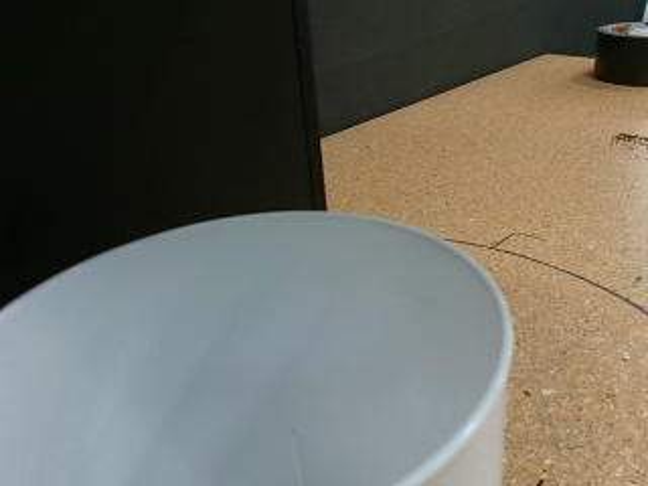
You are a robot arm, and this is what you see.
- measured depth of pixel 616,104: 58 cm
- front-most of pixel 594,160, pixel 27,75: Pixel 27,75
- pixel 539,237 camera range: 36 cm
